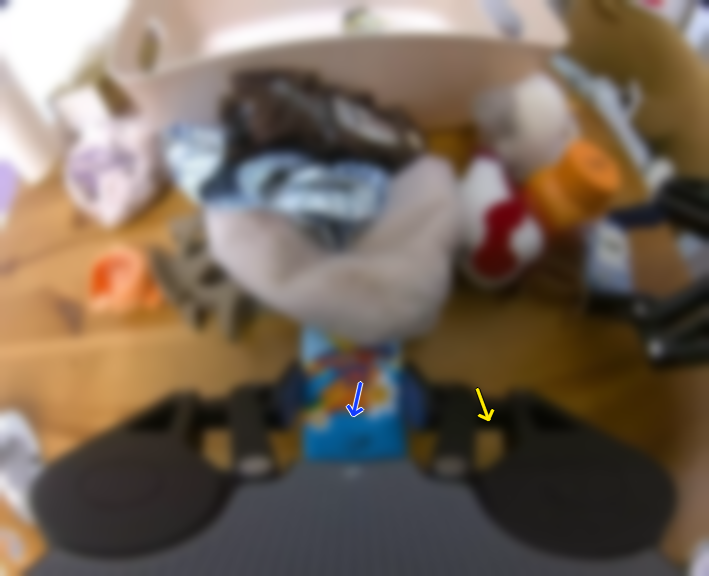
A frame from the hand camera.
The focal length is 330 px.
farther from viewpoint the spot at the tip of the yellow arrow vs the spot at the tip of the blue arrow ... the spot at the tip of the blue arrow
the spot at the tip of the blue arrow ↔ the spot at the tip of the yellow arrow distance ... 5.4 centimeters
